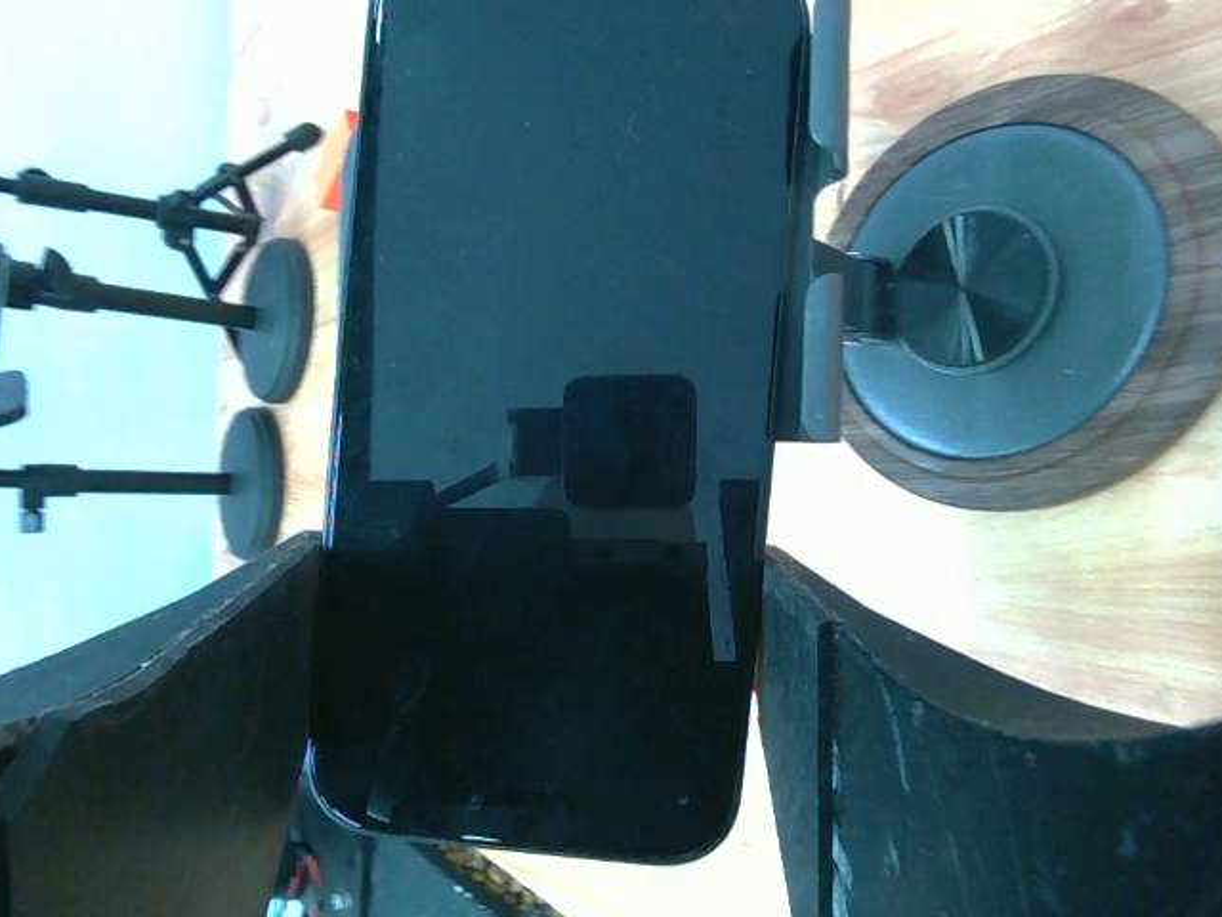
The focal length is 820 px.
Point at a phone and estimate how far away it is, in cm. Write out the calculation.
Location: (569, 214)
Endpoints: (334, 404), (769, 434)
Size in the image = √((769 − 334)² + (434 − 404)²) = 436 px
Real size ≈ 6.8 cm
Depth = focal length × real size / size in the image = 820 × 6.8 / 436 = 12.8 cm
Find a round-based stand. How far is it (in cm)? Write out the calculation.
Location: (272, 344)
Endpoints: (264, 400), (280, 240)
Size in the image = √((280 − 264)² + (400 − 240)²) = 161 px
Real size ≈ 10.7 cm
Depth = focal length × real size / size in the image = 820 × 10.7 / 161 = 54.5 cm
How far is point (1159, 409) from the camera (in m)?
0.157
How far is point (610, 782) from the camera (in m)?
0.127
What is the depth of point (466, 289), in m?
0.129
